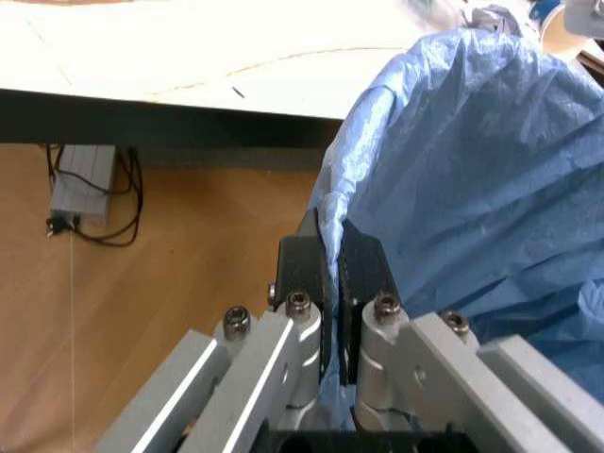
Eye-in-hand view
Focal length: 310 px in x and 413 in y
### What distance separates the surface at (362, 174) from the camera? No need to be exact. Reply in plain English.
About 13 cm from the camera.

### Tell me the distance between the camera and the surface at (112, 382). No need to be exact. Reply in plain English.
Around 75 cm.

### Estimate the true distance between the surface at (268, 330) and the surface at (112, 382). No need to be exact. Reply in plain English.
Straight line: 85 cm.

